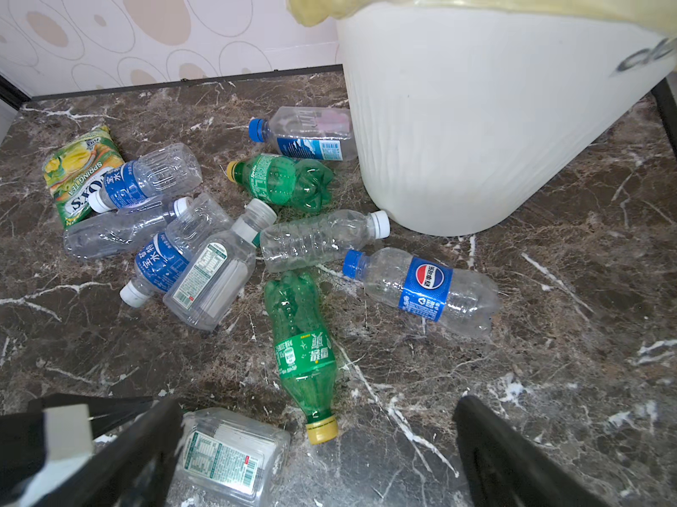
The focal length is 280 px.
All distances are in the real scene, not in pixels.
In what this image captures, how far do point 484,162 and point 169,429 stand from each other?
0.235 m

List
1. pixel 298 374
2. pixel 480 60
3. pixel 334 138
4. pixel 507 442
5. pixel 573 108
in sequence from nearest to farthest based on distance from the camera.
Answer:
pixel 507 442
pixel 480 60
pixel 573 108
pixel 298 374
pixel 334 138

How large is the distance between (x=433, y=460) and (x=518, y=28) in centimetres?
32.9

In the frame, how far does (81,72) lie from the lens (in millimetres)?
540

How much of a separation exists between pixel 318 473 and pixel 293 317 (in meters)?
0.154

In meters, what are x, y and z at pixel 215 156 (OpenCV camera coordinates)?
(-0.203, -0.150, 0.450)

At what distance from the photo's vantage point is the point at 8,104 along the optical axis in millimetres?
573

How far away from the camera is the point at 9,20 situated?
0.454 metres

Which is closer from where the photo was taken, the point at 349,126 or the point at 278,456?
the point at 278,456

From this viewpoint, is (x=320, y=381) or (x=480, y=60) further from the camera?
(x=320, y=381)

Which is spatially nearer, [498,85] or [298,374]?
[498,85]

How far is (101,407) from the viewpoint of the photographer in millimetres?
224

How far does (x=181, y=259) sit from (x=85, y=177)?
26.6 centimetres

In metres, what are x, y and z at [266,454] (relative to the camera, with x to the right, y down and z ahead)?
(-0.067, 0.173, 0.257)

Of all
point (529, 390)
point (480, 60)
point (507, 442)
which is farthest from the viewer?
point (529, 390)

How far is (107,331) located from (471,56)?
490mm

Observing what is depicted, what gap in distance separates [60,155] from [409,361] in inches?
24.52

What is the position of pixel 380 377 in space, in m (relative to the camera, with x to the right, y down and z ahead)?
(0.045, 0.129, 0.320)

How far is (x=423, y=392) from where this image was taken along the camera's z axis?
31.2 centimetres

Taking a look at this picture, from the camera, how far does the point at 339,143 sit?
14.74 inches

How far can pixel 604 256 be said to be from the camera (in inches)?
13.28

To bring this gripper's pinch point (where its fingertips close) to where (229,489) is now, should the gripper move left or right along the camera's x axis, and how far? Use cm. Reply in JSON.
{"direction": "left", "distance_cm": 9.1}

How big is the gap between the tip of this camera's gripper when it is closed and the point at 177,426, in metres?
0.047

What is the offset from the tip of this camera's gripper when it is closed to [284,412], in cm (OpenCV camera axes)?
(-5.4, 11.9, 22.4)

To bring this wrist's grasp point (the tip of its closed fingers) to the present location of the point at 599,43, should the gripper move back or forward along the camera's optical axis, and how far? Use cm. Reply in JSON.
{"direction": "forward", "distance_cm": 3.4}

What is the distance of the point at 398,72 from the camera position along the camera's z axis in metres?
0.174

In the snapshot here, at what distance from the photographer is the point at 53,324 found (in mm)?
385
